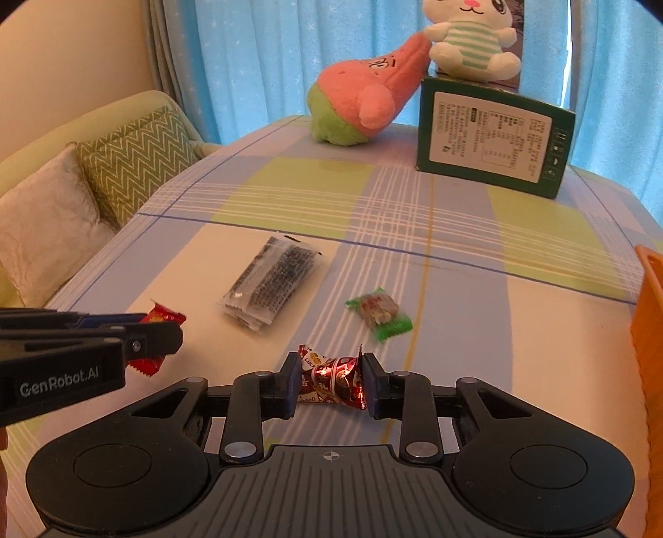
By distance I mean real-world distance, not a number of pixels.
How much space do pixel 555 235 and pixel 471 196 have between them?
0.356 feet

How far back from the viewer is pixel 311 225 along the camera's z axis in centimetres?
28.9

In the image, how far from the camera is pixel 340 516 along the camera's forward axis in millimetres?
40

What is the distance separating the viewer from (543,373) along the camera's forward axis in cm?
16.5

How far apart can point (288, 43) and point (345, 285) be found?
2.823ft

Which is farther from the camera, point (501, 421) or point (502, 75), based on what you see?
point (502, 75)

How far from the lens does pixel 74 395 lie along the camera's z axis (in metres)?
0.067

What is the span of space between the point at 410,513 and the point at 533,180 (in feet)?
1.356

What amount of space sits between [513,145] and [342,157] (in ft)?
0.756

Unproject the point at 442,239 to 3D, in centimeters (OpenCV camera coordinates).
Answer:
(10.2, -4.3, 26.7)

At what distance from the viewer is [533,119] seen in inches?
10.70

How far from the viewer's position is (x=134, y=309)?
0.223 metres

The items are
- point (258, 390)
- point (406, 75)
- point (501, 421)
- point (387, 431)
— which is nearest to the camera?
point (501, 421)

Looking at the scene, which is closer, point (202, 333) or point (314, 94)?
point (202, 333)

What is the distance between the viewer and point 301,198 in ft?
1.073

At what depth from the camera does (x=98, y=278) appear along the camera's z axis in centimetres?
25.5

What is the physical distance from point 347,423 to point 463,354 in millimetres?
86

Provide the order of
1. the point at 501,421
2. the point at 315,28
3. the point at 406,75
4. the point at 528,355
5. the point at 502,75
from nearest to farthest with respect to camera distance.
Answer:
the point at 501,421, the point at 528,355, the point at 502,75, the point at 406,75, the point at 315,28

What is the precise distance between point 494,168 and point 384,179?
0.145 m

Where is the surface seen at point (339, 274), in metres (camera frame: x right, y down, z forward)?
(0.008, -0.009, 0.241)

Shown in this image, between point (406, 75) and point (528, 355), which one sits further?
point (406, 75)

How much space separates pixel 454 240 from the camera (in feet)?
0.872

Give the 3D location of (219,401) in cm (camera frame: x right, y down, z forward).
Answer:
(-3.3, 3.4, 8.4)
